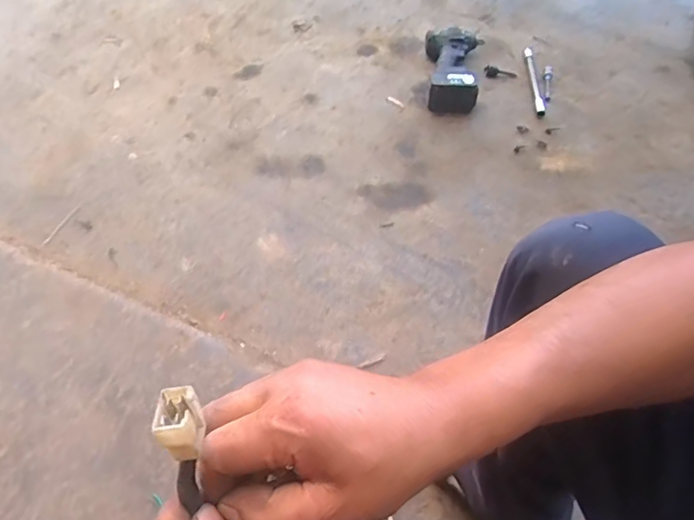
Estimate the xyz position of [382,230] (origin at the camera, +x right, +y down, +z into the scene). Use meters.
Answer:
(0.073, -0.060, 1.056)

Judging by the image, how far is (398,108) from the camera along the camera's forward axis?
1.255 metres

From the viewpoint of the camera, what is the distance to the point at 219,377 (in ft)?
2.752

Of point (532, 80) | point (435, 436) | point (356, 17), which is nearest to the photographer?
point (435, 436)

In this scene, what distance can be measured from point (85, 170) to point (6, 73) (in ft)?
1.446

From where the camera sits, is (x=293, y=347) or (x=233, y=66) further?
(x=233, y=66)

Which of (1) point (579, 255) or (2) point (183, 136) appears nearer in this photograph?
(1) point (579, 255)

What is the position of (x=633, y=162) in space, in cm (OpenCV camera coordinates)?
(64.4, -22.0, 115.8)

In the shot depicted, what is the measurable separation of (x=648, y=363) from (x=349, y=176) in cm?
89.4

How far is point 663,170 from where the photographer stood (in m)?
1.144

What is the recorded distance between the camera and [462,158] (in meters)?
1.150

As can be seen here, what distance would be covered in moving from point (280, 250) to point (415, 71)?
62.9 cm

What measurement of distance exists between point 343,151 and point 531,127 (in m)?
0.447

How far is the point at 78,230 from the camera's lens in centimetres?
105.7

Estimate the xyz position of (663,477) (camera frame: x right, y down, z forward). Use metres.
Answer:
(0.234, 0.161, 0.381)

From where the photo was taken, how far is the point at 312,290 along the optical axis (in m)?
0.980

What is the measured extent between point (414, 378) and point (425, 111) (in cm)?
102.9

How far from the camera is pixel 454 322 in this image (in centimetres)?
93.4

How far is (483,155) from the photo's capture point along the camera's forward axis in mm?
1178

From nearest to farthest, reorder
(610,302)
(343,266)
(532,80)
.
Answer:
1. (610,302)
2. (343,266)
3. (532,80)

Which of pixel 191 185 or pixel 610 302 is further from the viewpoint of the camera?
pixel 191 185

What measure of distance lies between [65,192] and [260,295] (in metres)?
0.522

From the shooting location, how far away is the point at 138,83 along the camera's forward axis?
1.310 metres
